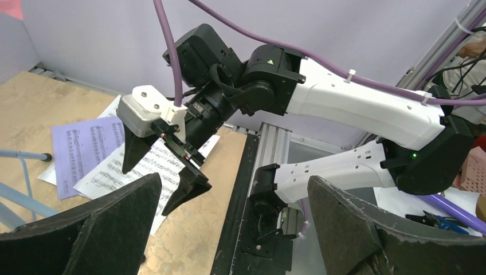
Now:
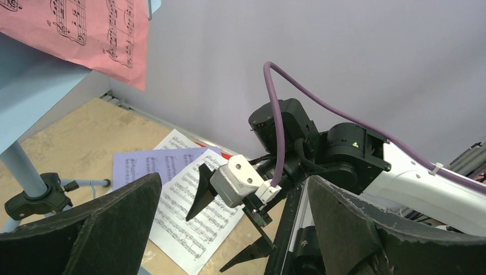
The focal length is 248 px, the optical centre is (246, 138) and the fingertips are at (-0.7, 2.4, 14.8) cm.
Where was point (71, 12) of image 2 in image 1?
out of view
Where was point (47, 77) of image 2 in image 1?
out of view
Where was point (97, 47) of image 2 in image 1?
out of view
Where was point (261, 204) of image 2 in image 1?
[169, 128]
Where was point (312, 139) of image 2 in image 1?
[229, 65]
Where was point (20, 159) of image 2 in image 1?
out of view
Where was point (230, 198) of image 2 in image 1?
[135, 126]
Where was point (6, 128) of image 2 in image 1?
out of view
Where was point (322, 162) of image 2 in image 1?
[240, 85]
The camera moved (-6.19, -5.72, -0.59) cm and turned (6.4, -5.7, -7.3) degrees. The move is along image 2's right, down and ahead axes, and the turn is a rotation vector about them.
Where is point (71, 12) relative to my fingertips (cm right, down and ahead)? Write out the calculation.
Match in image 1: out of view, so can't triangulate
Depth ≈ 19.8 cm
Right of the camera ≈ -14.2 cm
Down from the camera ≈ -10.2 cm
Offset = (right, down, depth) - fingertips = (-14.2, -10.2, 19.8) - (-0.7, 2.4, 14.8) = (-13.5, -12.6, 5.0) cm
Would the fingertips close on that exact spot? no
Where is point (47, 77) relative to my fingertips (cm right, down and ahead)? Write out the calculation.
Match in image 1: out of view, so can't triangulate
Depth ≈ 19.6 cm
Right of the camera ≈ -15.9 cm
Down from the camera ≈ -4.9 cm
Offset = (right, down, depth) - fingertips = (-15.9, -4.9, 19.6) - (-0.7, 2.4, 14.8) = (-15.2, -7.3, 4.8) cm
Would the fingertips close on that exact spot? no
